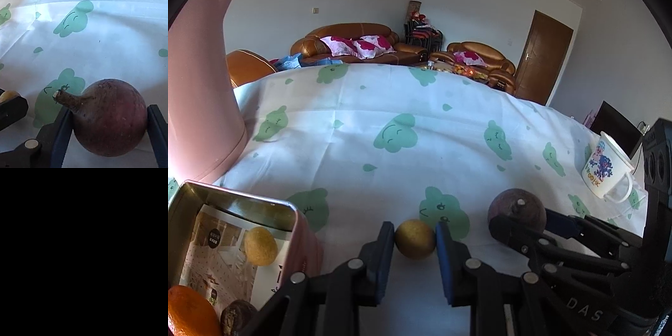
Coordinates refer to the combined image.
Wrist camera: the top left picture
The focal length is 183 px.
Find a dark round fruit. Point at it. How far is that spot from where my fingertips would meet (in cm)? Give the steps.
Where the fingertips would meet: at (110, 112), depth ≈ 12.9 cm
Dark round fruit: at (111, 122), depth ≈ 9.3 cm
Forward = object depth − fingertip depth = 9.3 − 12.9 = -3.6 cm
Right of the fingertips ≈ 0.0 cm
Down from the fingertips ≈ -0.5 cm
Straight-line distance = √(forward² + right² + down²) = √((-3.6)² + 0.0² + (-0.5)²) = 3.6 cm
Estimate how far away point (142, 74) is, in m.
0.161
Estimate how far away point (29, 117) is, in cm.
15.2
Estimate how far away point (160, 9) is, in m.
0.214
